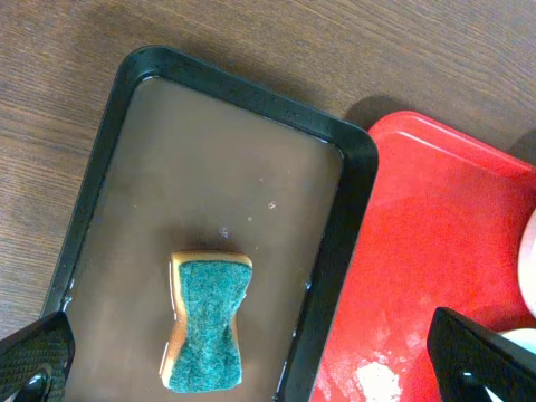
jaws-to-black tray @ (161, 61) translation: Left: 6cm, then up: 5cm, then forward: 18cm
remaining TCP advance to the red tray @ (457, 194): 23cm
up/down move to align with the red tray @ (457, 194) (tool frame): Down: 7cm
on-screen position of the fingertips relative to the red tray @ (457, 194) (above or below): Below
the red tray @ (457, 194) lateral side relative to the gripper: Right
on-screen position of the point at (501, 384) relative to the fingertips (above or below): Below
